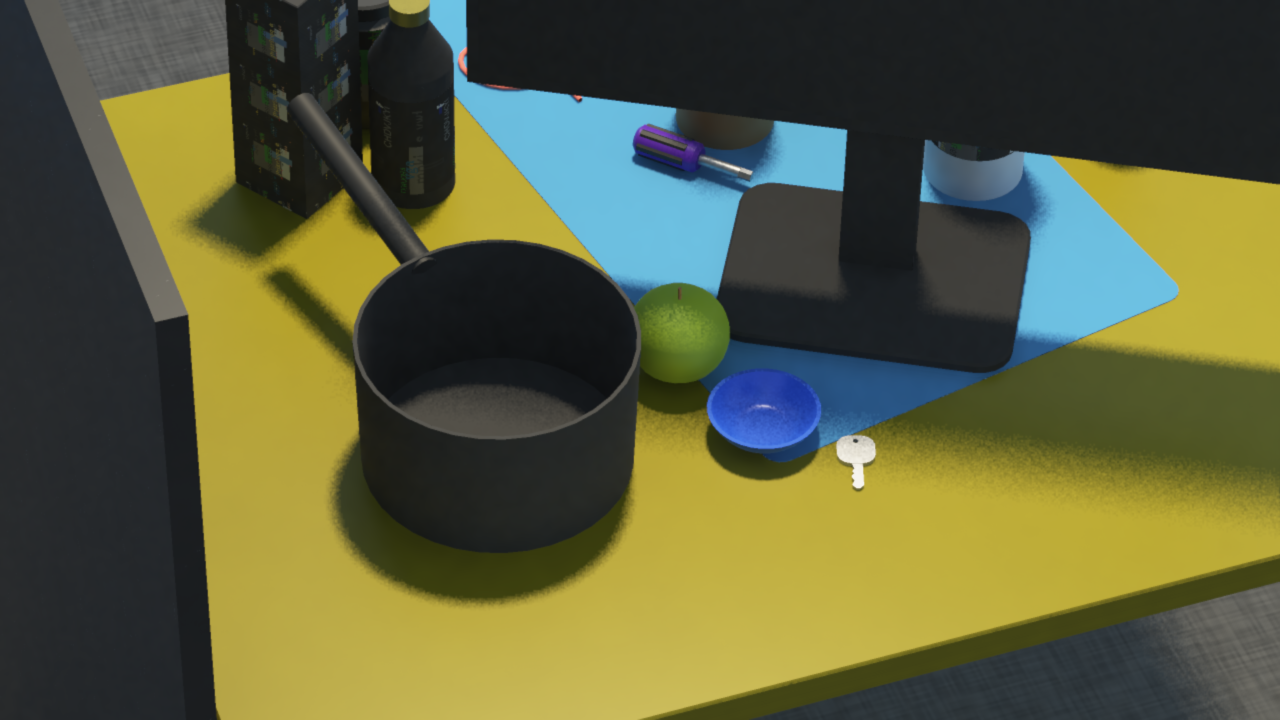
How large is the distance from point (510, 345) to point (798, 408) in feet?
0.703

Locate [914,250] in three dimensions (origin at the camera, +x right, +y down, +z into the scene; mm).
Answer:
(202, -81, 3353)

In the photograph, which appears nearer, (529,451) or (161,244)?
(529,451)

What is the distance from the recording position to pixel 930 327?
3313 mm

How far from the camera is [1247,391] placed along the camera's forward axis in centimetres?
328.7

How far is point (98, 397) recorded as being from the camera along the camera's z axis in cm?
292.2

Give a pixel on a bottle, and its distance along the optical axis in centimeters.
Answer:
[412,108], 334.1 centimeters

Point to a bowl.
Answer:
[764,410]

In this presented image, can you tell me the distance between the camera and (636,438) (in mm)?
3241

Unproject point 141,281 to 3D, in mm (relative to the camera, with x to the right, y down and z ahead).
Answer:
(-291, -46, 2657)

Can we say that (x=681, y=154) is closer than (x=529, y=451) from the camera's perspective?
No

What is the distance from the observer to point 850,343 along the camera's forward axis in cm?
329.9

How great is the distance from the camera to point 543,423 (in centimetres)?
324.4

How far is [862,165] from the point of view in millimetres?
3293

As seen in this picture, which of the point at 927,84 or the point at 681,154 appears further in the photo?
the point at 681,154

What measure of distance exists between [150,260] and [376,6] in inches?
29.72

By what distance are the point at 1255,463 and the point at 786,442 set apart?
1.096 feet

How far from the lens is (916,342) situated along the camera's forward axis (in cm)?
330.1

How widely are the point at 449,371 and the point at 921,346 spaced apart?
343 mm
